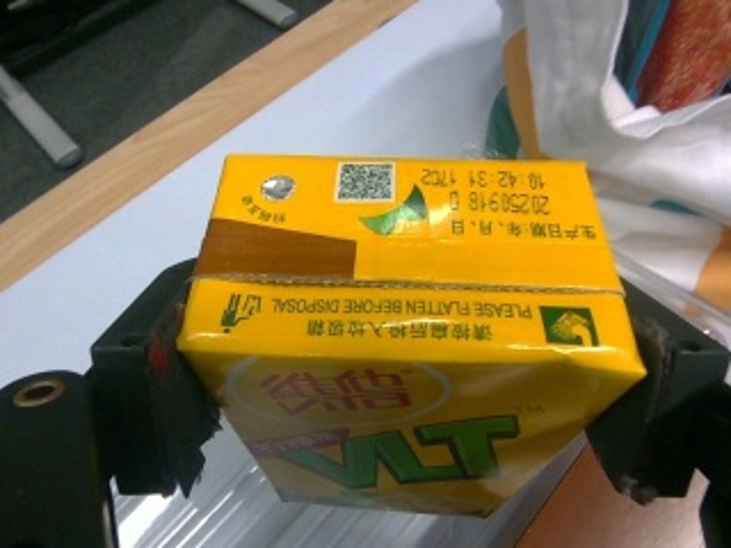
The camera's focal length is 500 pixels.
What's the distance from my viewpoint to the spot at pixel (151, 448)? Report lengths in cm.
7.0 cm or so.
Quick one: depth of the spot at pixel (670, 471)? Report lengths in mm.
About 77 mm.
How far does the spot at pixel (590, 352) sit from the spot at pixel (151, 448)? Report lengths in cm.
My estimate is 6.4 cm.
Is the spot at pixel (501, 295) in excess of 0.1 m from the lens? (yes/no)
no
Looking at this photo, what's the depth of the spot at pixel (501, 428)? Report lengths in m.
It's about 0.088 m away.
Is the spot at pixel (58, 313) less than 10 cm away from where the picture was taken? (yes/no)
no
